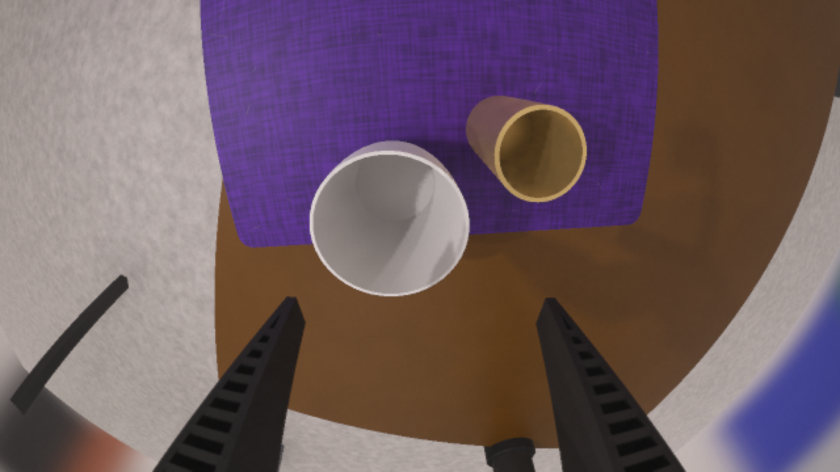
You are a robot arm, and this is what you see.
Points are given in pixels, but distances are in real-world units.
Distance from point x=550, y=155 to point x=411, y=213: 125 mm
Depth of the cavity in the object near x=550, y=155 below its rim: 88 mm
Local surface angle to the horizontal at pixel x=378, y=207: 1 degree
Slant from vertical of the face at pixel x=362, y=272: 3 degrees
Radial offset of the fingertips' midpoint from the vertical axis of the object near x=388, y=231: 17 mm
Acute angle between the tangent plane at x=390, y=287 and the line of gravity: 3 degrees
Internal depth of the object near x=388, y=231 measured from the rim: 88 mm
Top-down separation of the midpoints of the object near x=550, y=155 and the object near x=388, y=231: 98 mm
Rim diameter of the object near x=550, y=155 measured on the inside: 51 mm
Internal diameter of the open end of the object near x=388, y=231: 91 mm
